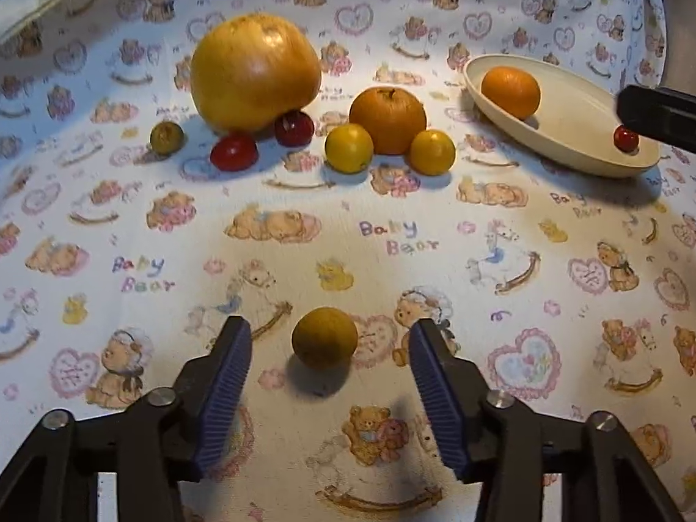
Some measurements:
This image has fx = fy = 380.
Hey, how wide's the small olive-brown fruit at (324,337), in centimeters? About 2.3 centimeters across.
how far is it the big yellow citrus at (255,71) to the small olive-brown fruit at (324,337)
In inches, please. Approximately 5.8 inches.
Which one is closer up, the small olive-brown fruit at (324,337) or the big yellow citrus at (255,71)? The small olive-brown fruit is the nearer one.
